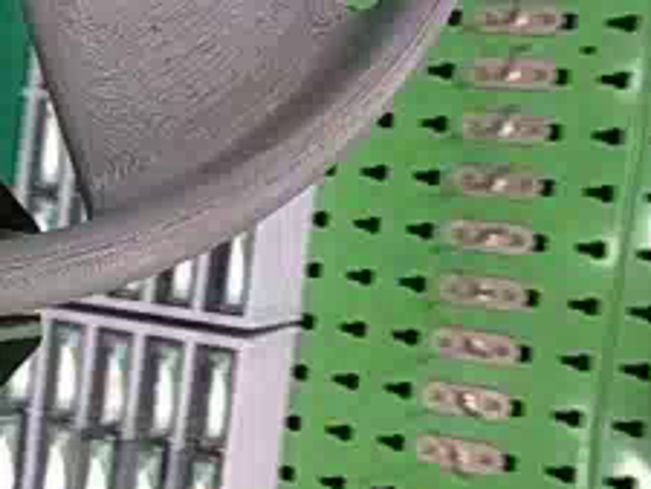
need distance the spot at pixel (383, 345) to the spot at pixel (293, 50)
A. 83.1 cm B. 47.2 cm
B.
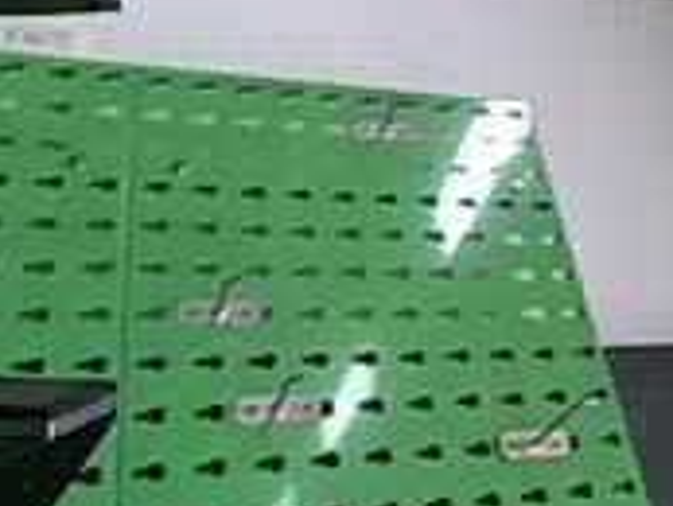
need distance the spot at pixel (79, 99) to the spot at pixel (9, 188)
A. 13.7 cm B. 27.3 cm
A.
